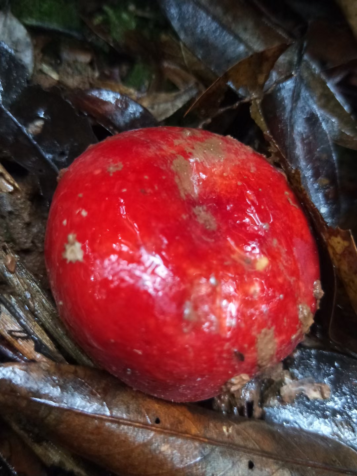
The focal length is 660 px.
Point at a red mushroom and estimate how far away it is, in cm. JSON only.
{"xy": [180, 260], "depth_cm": 12.8}
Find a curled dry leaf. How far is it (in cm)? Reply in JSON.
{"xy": [112, 110], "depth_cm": 17.0}
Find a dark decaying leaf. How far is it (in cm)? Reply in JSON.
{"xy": [240, 79], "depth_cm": 16.6}
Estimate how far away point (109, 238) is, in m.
0.13
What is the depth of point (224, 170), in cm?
14.1
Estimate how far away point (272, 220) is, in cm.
13.9
